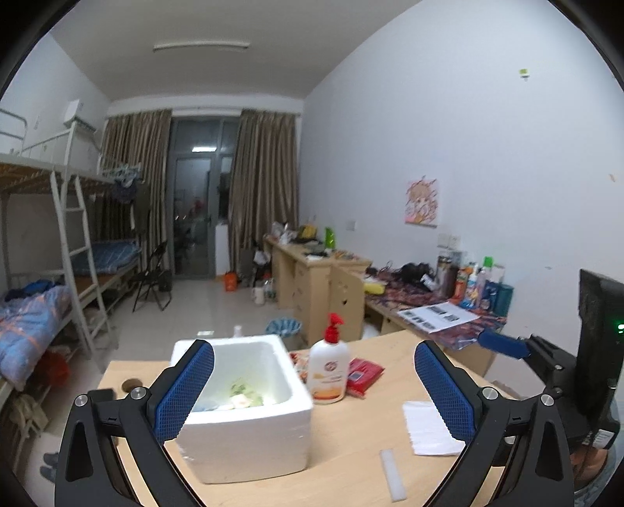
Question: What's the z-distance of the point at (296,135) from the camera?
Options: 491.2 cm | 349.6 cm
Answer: 349.6 cm

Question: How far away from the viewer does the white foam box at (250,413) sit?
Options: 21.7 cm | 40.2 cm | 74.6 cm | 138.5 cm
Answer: 21.7 cm

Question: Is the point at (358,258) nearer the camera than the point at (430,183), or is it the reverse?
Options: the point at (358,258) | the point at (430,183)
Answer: the point at (430,183)

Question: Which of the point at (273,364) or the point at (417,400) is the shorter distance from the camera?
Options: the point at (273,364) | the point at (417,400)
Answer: the point at (273,364)

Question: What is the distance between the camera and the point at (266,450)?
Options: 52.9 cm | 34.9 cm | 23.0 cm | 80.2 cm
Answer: 23.0 cm

